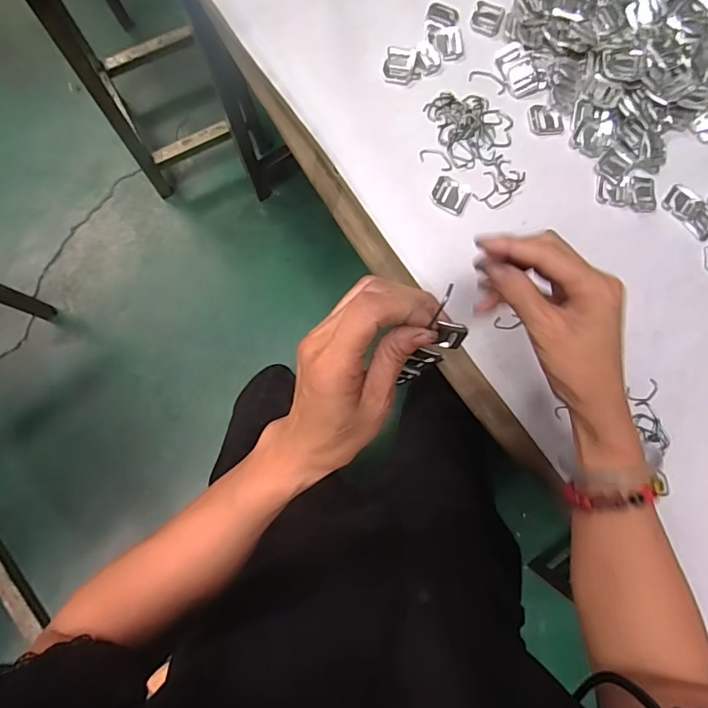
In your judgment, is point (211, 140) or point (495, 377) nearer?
point (495, 377)

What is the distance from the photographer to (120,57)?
1.216 m

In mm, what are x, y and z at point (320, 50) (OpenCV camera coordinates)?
(-32, -300, 480)

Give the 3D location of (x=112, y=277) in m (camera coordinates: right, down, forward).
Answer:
(-0.615, -0.195, 1.270)

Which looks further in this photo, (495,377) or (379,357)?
(495,377)

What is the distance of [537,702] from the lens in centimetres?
26.1

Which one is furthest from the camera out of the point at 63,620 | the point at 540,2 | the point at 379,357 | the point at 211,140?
the point at 211,140

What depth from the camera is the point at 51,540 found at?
112.3cm

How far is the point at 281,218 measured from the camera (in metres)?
1.265

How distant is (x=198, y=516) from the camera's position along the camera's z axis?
304mm

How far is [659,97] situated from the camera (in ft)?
1.522

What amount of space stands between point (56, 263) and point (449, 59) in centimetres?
114.7

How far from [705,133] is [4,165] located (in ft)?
4.887

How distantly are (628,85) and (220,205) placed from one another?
1.017 m

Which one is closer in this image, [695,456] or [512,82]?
[695,456]

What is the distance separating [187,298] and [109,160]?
1.370 feet

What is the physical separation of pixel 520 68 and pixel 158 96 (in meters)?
1.368

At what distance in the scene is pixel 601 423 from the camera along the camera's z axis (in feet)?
0.937

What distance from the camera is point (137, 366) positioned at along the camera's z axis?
1193 millimetres

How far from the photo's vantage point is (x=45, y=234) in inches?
49.57

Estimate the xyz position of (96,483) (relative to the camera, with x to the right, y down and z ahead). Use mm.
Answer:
(-603, 304, 1163)

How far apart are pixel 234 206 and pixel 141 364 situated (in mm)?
460

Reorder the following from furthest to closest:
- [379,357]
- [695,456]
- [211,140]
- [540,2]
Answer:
[211,140] → [540,2] → [695,456] → [379,357]
